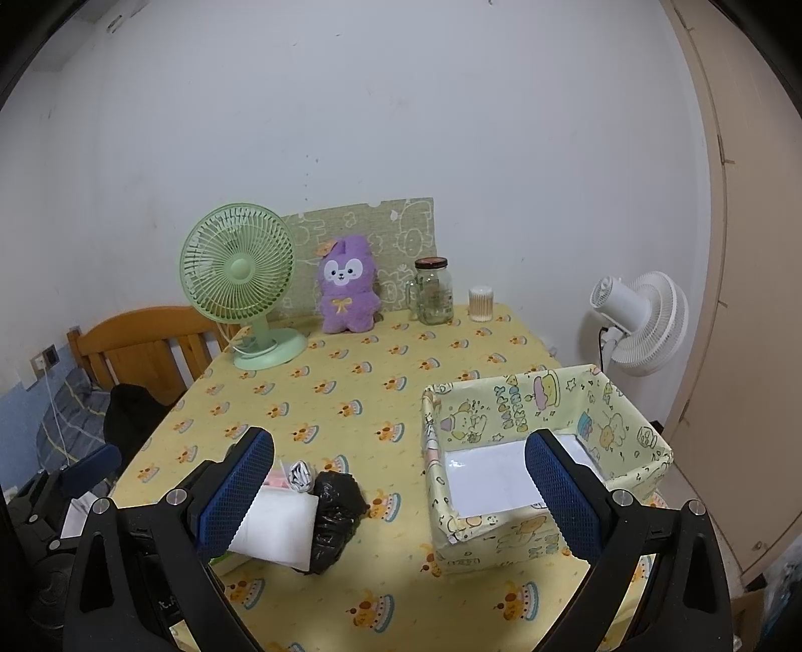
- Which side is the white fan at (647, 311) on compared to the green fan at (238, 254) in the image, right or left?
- Right
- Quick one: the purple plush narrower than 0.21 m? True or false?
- True
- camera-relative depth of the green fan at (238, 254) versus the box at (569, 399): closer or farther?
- Farther
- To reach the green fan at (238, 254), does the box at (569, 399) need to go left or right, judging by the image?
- Left
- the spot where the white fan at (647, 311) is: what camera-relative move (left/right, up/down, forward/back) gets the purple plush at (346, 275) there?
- 0.736 m right, 0.069 m down, 0.077 m back
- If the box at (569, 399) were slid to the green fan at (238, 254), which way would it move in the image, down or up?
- Up
